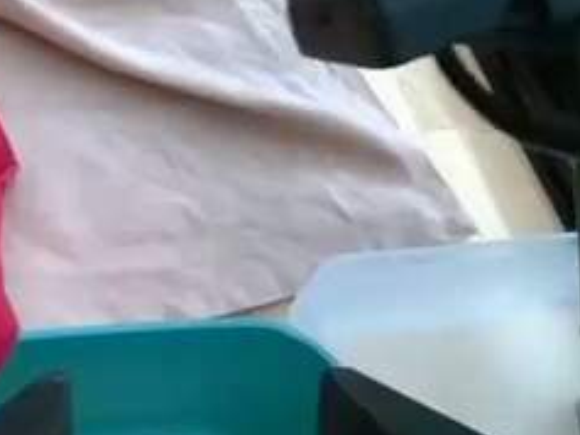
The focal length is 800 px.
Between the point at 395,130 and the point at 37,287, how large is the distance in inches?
7.44

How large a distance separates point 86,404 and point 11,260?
0.256ft

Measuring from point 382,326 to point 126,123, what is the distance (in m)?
0.142

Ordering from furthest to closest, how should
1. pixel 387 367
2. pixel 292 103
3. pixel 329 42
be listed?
1. pixel 292 103
2. pixel 387 367
3. pixel 329 42

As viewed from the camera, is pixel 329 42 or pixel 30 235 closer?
pixel 329 42

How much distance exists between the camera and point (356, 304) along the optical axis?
0.349m

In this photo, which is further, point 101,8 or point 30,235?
point 101,8

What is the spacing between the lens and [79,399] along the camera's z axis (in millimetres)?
251

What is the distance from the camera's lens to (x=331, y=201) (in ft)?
1.209

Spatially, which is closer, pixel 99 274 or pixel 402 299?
pixel 99 274

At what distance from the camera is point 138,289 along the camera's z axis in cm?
31.6

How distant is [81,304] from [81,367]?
7.2 centimetres

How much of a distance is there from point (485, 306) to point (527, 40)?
18.0 centimetres

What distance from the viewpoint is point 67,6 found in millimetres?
373

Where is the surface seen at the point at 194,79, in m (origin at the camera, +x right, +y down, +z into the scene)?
(-0.045, -0.063, 0.366)

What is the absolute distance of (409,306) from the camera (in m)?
0.357

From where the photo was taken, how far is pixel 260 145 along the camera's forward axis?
372 mm

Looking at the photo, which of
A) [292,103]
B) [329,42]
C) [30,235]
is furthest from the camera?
[292,103]

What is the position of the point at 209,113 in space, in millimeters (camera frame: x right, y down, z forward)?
(-39, -48, 372)

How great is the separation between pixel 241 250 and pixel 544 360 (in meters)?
0.140

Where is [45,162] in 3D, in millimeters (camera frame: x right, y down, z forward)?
(-104, -24, 330)

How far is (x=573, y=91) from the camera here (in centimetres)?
22.7

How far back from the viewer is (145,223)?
0.332m
